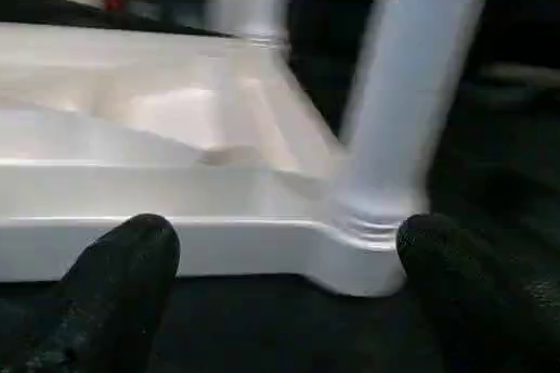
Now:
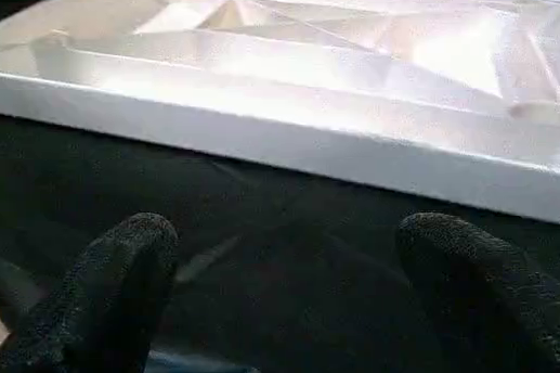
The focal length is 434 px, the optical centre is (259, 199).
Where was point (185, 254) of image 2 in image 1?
out of view
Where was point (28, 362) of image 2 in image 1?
on the gripper
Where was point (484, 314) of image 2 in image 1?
on the gripper
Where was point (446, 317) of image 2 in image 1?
on the gripper
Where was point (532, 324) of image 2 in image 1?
on the gripper
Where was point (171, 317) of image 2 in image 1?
out of view
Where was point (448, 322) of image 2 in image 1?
on the gripper
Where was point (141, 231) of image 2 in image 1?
on the gripper
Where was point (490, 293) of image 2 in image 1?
on the gripper
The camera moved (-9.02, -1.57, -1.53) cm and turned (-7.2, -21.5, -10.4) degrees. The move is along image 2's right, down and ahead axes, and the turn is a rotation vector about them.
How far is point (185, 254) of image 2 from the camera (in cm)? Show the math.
Same point in image 1: out of view, so can't triangulate
Estimated depth ~ 24.2 cm
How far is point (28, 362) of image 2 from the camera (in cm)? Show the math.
Same point in image 1: it moves with the camera, so can't triangulate
Estimated depth ~ 5.7 cm
